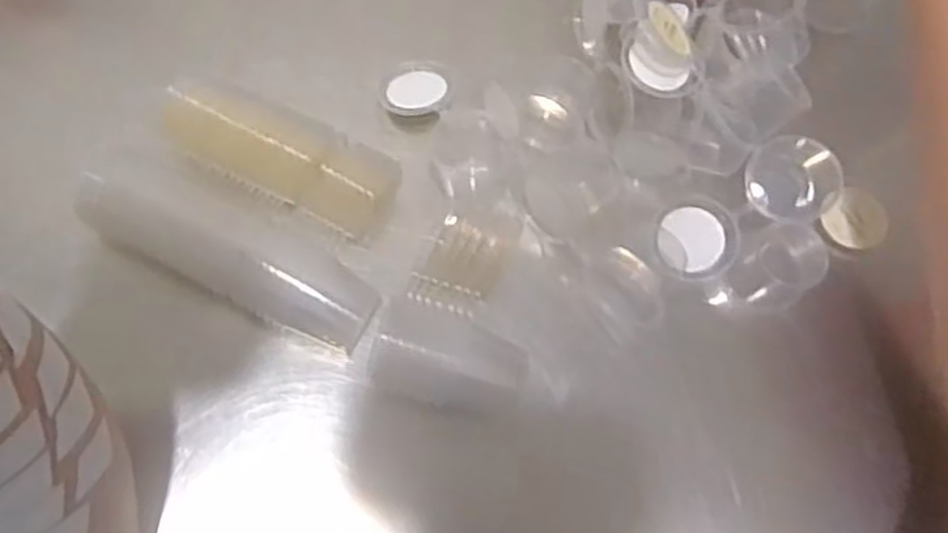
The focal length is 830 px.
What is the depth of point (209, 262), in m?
0.355
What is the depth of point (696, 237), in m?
0.383
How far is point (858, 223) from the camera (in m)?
0.396
